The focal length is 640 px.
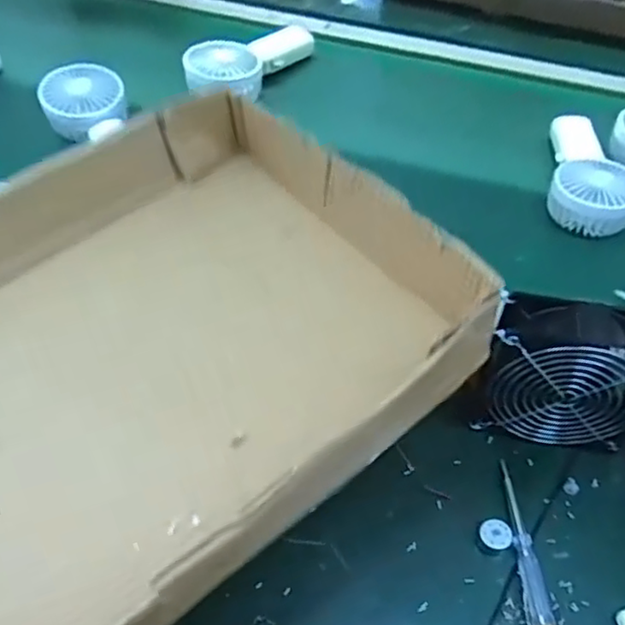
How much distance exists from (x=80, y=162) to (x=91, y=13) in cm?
60.0

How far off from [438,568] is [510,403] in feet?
0.448

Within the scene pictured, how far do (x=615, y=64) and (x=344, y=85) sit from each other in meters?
0.343

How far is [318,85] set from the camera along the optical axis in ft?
2.950

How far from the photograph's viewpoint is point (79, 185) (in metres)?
0.502

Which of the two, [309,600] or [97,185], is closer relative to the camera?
[309,600]

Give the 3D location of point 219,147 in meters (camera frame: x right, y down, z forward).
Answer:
(-0.070, -0.119, 0.530)

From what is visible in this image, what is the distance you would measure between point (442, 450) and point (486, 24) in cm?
63.8

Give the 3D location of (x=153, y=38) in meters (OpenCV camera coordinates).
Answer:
(-0.224, -0.373, 1.023)

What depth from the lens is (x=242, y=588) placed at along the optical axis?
423 millimetres

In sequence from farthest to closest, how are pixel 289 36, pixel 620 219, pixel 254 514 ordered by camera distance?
pixel 289 36 > pixel 620 219 > pixel 254 514

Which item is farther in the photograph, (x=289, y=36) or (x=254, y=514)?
(x=289, y=36)

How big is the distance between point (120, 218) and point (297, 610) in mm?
328

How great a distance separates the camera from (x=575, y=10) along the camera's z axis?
0.891m

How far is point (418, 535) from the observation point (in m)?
0.451

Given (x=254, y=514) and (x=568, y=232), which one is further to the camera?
(x=568, y=232)

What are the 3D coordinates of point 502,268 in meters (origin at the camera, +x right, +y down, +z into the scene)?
(0.193, -0.039, 0.666)

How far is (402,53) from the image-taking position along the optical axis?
0.895 metres

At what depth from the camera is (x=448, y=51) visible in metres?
0.898

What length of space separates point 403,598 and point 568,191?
0.438m

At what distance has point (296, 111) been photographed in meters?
0.895

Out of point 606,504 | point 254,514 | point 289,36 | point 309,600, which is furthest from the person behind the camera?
point 289,36

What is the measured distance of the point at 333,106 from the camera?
0.906 m
